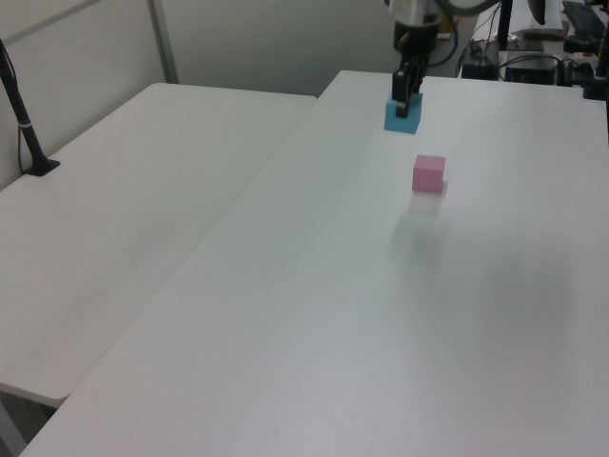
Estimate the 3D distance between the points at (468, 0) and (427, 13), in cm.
13.2
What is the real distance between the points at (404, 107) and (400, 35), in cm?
13.2
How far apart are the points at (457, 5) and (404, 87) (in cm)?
20.0
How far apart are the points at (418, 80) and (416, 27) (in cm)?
14.2
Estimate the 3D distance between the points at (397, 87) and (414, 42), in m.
0.080
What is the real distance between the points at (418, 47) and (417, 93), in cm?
13.6
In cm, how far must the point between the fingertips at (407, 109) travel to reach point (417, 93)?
3.6
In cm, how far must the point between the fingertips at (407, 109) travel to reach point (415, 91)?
3.7
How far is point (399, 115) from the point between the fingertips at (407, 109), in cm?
4.1
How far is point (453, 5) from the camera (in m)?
0.847
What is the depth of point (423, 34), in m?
0.988
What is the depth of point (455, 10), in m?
0.859
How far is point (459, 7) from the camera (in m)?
0.846
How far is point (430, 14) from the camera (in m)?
0.960
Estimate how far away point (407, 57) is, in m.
1.017
